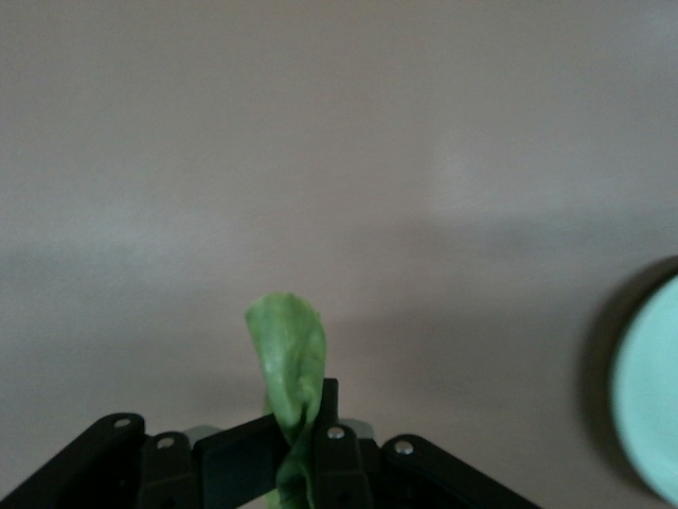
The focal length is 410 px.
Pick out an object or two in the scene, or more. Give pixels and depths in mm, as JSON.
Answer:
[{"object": "lettuce", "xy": [289, 366], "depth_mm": 132}]

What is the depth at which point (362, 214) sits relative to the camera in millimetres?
318

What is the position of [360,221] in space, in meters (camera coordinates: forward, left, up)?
(0.319, -0.014, 0.029)

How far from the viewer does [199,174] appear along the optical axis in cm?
31.6

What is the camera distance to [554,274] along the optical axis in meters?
0.32

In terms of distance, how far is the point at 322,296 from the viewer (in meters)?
0.32

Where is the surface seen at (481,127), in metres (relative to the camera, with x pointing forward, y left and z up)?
(0.317, -0.108, 0.102)

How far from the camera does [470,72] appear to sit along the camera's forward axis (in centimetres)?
31.5

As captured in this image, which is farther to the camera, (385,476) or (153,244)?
(153,244)

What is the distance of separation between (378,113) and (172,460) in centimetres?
27.6

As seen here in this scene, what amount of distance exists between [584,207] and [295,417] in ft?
0.97

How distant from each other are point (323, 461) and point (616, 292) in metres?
0.31

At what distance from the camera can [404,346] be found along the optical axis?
0.32 meters

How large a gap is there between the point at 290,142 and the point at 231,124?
4.8cm

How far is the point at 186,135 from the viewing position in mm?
315

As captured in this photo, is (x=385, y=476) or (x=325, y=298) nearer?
(x=385, y=476)

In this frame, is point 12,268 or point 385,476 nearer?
point 385,476

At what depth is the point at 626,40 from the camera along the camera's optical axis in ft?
1.03
